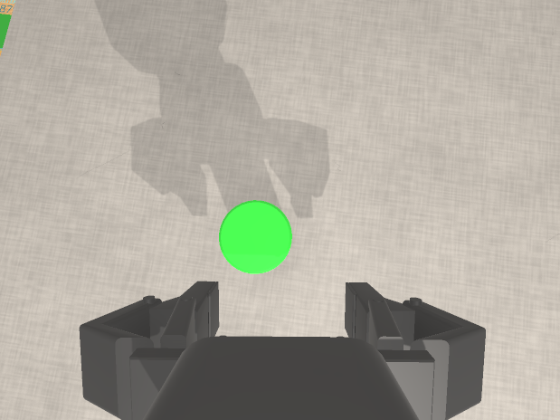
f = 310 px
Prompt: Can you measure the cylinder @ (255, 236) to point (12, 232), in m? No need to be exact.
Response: 0.21

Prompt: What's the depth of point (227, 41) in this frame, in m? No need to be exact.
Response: 0.26

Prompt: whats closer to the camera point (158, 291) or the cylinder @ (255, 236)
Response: cylinder @ (255, 236)

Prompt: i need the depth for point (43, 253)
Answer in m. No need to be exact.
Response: 0.24

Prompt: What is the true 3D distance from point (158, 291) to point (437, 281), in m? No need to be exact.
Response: 0.21

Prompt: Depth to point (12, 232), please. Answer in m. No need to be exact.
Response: 0.24

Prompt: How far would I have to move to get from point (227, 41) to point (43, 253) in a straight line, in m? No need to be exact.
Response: 0.22

